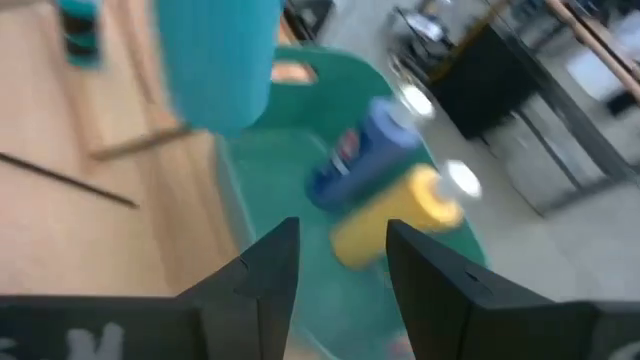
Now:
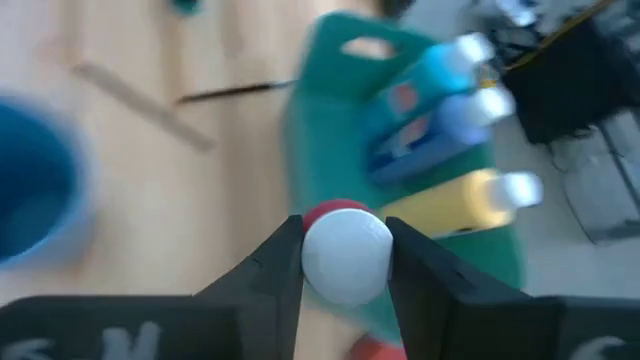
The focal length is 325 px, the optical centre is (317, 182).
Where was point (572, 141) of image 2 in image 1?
[500, 130]
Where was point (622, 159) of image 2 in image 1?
[545, 139]
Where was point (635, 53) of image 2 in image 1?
[531, 47]
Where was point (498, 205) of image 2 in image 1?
[449, 200]
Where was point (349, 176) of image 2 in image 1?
[298, 204]
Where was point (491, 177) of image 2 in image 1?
[434, 175]
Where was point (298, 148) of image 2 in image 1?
[232, 185]
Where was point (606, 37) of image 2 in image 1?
[504, 37]
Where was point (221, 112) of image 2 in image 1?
[144, 163]
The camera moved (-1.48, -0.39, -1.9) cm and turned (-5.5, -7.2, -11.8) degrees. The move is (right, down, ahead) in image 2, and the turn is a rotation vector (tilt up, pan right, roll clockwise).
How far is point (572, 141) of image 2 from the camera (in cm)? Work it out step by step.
In image 1: (500, 130)
Lens distortion: small
Corrected for the turn = (500, 130) rotated by (5.5, 7.2, 11.8) degrees = (573, 139)
Parallax in y = 139 - 141 = -2 px, too small to triangulate
Estimated depth ≈ 237.1 cm
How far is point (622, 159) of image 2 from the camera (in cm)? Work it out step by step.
In image 1: (545, 139)
Lens distortion: small
Corrected for the turn = (545, 139) rotated by (5.5, 7.2, 11.8) degrees = (623, 159)
Parallax in x = 623 - 622 = 1 px, too small to triangulate
Estimated depth ≈ 209.0 cm
